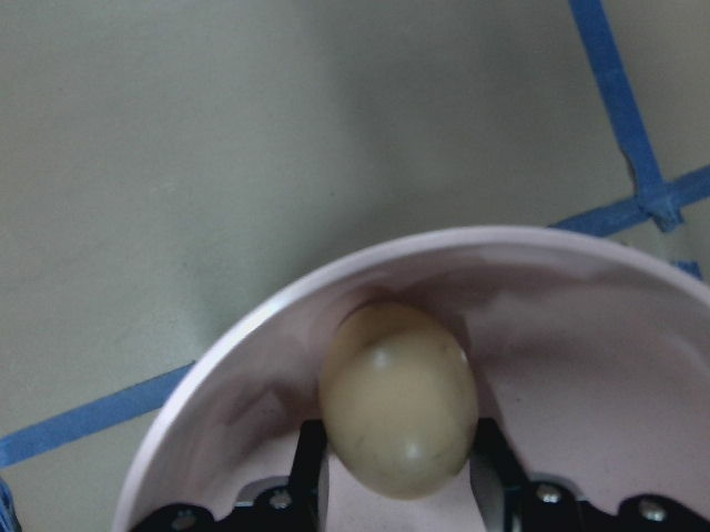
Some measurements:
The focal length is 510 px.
Prompt: the depth at the brown egg seen at (399, 400)?
Response: about 138 mm

Prompt: the depth at pixel (259, 77)?
Response: about 162 mm

Prompt: the depth at pixel (587, 144)?
Response: about 166 mm

